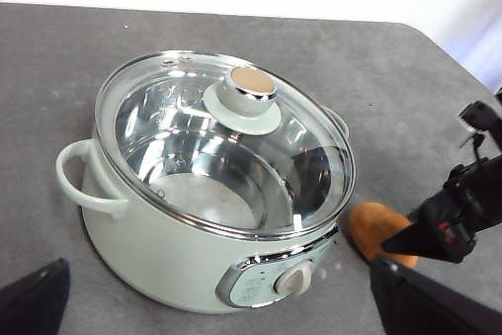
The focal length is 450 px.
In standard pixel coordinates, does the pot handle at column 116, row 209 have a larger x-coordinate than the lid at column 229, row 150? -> no
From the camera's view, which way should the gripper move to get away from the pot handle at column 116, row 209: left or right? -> right
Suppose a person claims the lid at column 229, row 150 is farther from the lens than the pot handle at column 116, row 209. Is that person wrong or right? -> right
